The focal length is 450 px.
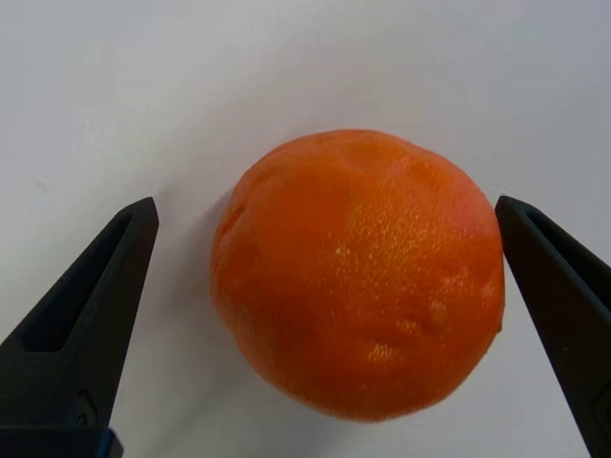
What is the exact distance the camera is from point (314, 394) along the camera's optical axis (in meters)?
0.094

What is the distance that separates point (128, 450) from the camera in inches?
5.89

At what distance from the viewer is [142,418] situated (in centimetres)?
15.0

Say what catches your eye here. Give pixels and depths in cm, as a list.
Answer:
- orange (357, 271): 8.6 cm

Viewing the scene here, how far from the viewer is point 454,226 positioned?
0.091 m

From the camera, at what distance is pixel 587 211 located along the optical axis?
19.6 centimetres

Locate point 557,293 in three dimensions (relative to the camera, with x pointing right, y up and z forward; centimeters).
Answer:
(5.3, -1.4, 9.4)

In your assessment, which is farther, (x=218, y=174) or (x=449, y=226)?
(x=218, y=174)

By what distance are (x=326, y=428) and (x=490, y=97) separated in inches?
5.61

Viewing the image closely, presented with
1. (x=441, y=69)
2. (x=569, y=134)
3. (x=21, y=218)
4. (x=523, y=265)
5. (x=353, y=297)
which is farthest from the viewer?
(x=569, y=134)

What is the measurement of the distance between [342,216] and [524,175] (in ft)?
0.418

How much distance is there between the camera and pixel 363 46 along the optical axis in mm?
155

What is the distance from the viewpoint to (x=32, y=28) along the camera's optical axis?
0.125 m

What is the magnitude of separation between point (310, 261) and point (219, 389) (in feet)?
0.300

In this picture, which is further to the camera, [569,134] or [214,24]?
[569,134]

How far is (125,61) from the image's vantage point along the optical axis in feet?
0.437

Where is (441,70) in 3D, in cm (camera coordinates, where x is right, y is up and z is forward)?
(5.0, 5.8, 16.5)

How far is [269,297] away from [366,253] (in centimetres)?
2.1
